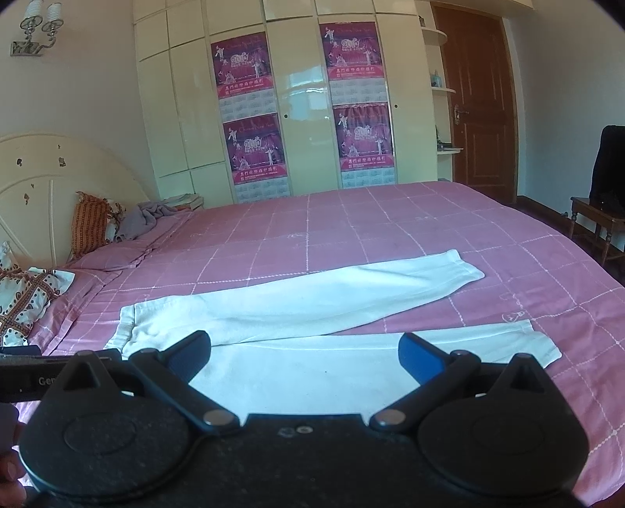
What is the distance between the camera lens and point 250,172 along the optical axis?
1.960 meters

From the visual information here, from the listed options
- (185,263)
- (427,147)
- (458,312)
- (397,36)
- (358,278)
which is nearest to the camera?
(458,312)

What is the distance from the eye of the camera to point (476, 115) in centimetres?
209.0

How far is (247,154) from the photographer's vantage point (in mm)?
1894

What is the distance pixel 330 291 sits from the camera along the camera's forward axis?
0.626 metres

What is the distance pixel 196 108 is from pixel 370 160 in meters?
1.285

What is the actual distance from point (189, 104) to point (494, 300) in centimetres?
208.0

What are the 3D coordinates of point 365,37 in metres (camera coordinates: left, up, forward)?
(-0.386, 1.526, 1.472)

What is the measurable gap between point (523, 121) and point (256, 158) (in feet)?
8.567

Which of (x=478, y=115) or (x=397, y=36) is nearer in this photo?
(x=397, y=36)

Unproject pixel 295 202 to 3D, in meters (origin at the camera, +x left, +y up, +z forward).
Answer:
(0.058, 0.299, 1.359)

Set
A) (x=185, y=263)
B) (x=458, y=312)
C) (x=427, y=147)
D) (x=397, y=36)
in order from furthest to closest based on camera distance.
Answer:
1. (x=427, y=147)
2. (x=397, y=36)
3. (x=185, y=263)
4. (x=458, y=312)

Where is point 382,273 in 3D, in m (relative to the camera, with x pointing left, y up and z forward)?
(-0.173, -0.018, 0.654)

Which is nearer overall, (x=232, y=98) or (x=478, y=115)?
(x=232, y=98)

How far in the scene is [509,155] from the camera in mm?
2250

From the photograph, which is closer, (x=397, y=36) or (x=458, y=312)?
(x=458, y=312)

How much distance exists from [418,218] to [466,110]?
1.977 meters

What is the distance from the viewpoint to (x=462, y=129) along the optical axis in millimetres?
2167

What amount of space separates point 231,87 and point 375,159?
1122 millimetres

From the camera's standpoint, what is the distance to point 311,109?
175.1 cm

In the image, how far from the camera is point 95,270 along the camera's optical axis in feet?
2.908

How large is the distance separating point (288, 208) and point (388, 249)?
621mm

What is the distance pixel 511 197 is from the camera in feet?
8.043
